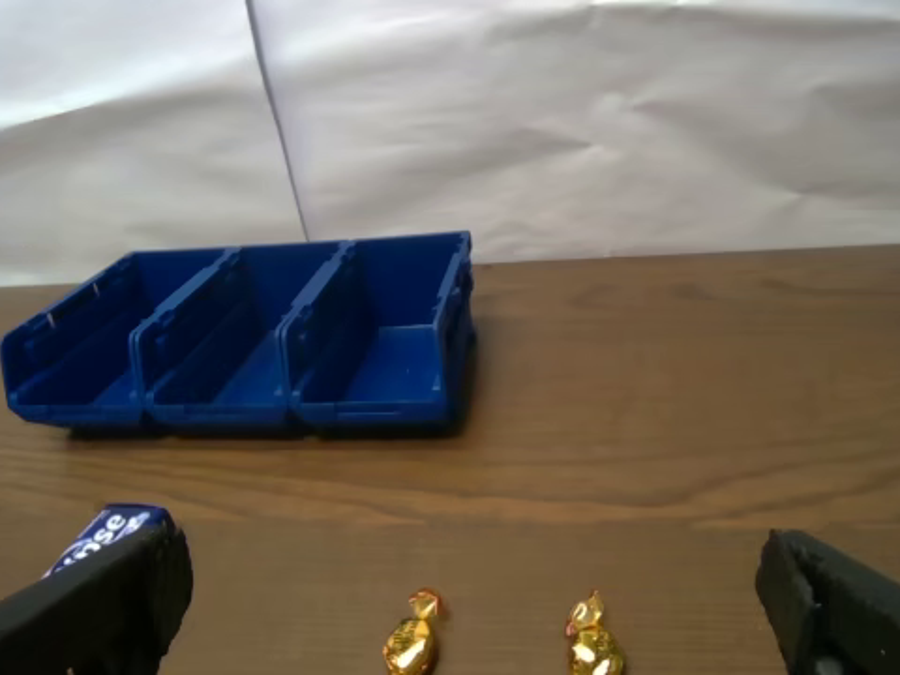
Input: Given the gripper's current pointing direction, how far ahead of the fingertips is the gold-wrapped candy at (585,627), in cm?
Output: about 10.0 cm
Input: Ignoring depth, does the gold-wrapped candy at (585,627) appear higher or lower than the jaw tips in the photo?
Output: lower
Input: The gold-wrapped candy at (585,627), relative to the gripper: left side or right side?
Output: right
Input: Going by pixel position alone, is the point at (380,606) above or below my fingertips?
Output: below
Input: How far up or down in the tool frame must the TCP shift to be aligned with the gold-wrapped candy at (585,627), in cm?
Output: down: 15.7 cm
